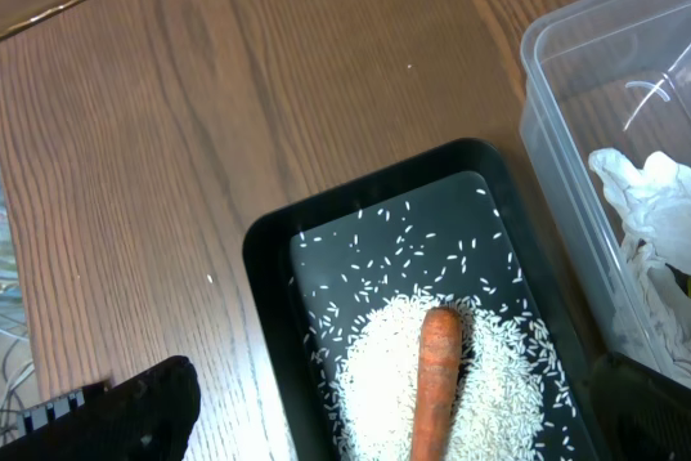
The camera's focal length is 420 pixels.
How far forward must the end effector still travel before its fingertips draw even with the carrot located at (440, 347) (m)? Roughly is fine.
0.14 m.
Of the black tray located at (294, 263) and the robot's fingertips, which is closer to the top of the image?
The black tray located at (294, 263).
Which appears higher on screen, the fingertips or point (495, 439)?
The fingertips.
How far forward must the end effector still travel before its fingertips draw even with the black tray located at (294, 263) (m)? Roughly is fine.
0.20 m.
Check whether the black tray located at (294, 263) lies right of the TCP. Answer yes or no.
No.
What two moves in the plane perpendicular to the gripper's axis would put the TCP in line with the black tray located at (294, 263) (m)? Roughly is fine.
0.07 m to the left, 0.09 m down.
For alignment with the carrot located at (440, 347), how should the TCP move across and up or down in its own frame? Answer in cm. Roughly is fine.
3 cm to the right, 11 cm down.
